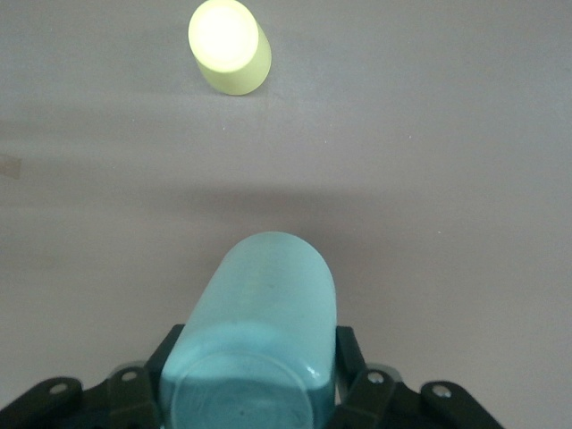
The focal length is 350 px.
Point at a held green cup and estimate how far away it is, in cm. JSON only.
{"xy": [263, 314], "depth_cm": 11.4}
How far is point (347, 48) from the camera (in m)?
0.359
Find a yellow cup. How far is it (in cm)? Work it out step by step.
Position in the image: (230, 46)
Edge pixels: (197, 62), (262, 30)
Apparent size = sqrt((262 - 197)**2 + (62 - 30)**2) = 72 px
Real size ~ 6.0 cm
Depth = focal length * real size / apparent size = 350 * 6.0 / 72 = 29.2 cm
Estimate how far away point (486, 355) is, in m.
0.450
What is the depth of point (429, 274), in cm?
42.0
